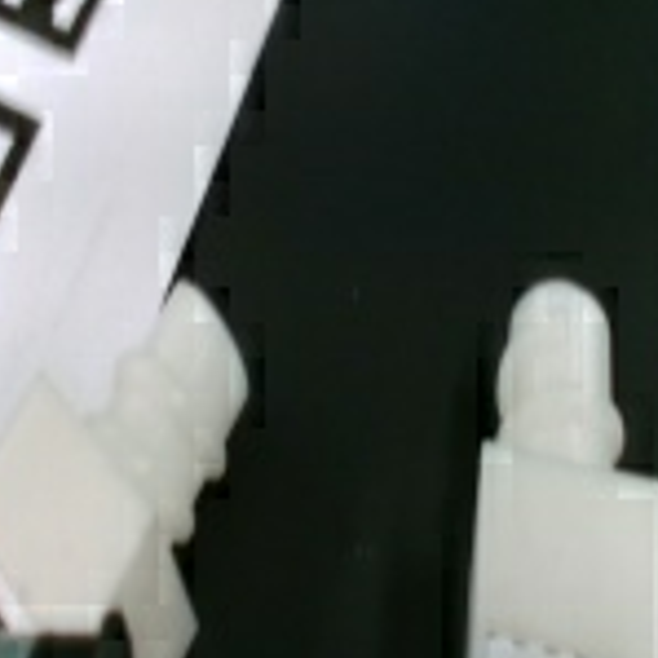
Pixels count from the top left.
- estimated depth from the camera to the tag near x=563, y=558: 10.0 centimetres.
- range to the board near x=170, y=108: 18.9 centimetres.
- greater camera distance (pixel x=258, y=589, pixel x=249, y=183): Pixel x=249, y=183.
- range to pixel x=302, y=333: 16.3 centimetres.
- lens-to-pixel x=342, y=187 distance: 17.6 centimetres.
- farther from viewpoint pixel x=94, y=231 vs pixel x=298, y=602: Pixel x=94, y=231.
